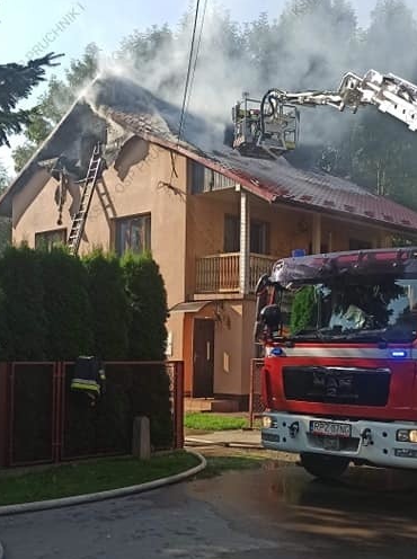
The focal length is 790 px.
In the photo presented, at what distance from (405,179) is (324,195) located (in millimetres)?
15801

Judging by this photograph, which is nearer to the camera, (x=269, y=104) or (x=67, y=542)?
(x=67, y=542)

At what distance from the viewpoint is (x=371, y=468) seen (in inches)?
458

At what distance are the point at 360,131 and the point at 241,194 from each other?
18.4 m

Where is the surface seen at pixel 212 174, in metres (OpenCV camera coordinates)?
(0.12, -2.80, 21.17)

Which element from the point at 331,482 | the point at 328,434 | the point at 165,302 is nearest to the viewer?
the point at 328,434

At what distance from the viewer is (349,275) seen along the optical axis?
9.01 meters

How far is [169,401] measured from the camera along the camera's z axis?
1287cm

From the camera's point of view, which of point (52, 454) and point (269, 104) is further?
point (269, 104)

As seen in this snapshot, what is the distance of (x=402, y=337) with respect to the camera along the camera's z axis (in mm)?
8251

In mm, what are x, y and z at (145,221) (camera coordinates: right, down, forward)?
(-1833, -1700, 23482)

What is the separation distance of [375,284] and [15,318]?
4.99m

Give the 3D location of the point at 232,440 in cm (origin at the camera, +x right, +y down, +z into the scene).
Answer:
(46, 302, 1464)

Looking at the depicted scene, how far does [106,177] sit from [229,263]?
5.62m

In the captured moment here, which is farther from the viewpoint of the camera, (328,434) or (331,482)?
(331,482)

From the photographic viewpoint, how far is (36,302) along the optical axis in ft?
36.5

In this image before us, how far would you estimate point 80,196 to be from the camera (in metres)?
25.5

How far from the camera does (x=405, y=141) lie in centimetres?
3710

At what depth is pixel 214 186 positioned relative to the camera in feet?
69.0

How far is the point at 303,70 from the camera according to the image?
3259 centimetres

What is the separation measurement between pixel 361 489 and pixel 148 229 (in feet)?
47.8

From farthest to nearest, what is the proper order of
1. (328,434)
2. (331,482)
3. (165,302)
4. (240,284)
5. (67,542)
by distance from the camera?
(240,284) → (165,302) → (331,482) → (328,434) → (67,542)

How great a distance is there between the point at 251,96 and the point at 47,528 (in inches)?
867
